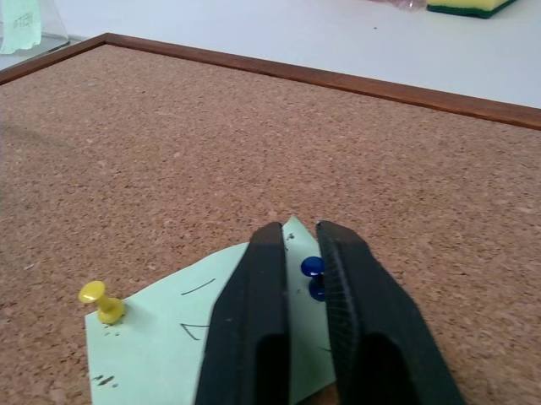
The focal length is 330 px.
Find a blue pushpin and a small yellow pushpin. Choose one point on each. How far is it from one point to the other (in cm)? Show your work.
Blue pushpin: at (313, 266), depth ~ 9.5 cm
Small yellow pushpin: at (93, 293), depth ~ 8.8 cm
Difference across the image ~ 6.0 cm
Depth difference = 9.5 - 8.8 = 0.7 cm
Distance = sqrt(difference across the image**2 + depth difference**2) = sqrt(6.0**2 + 0.7**2) = 6.0 cm
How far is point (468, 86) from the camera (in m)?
0.21
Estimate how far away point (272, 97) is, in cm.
19.3
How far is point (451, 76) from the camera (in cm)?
21.8
